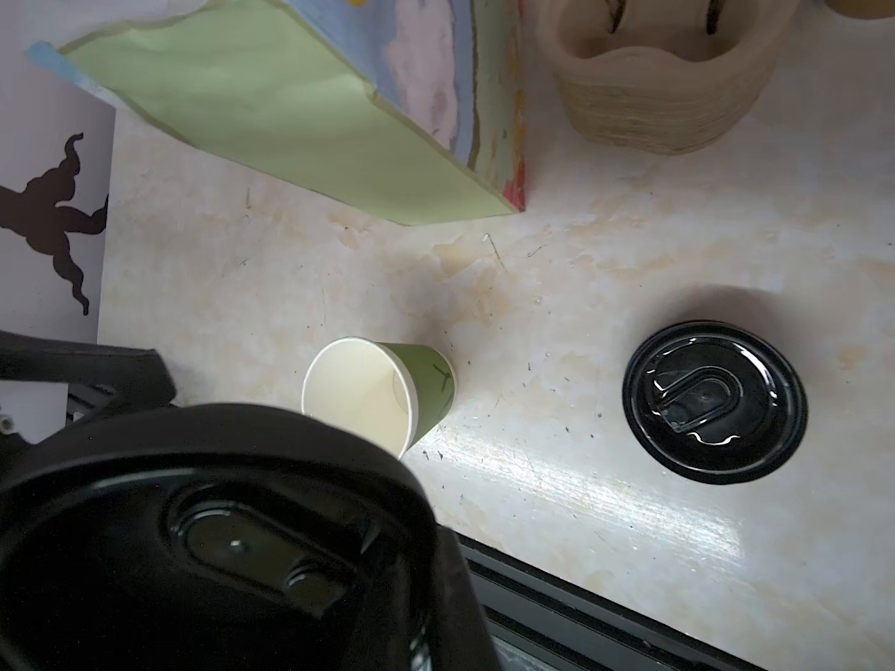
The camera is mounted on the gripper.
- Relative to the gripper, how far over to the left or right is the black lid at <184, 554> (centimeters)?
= 4.8 to the left
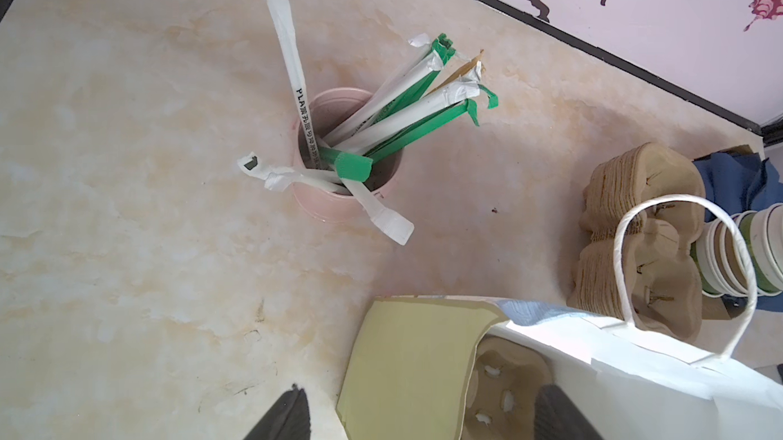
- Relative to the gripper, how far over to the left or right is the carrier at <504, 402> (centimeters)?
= 9.6 to the right
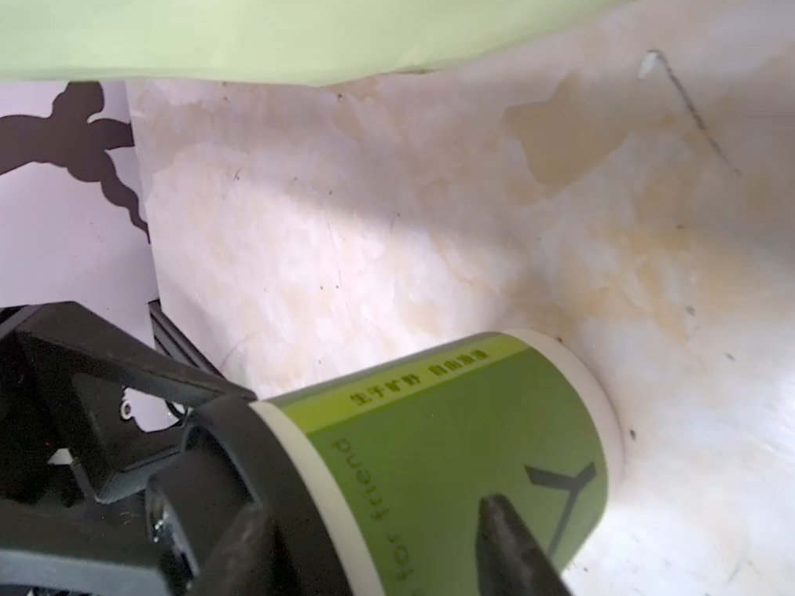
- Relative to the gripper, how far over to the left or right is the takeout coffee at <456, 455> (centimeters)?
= 2.1 to the right
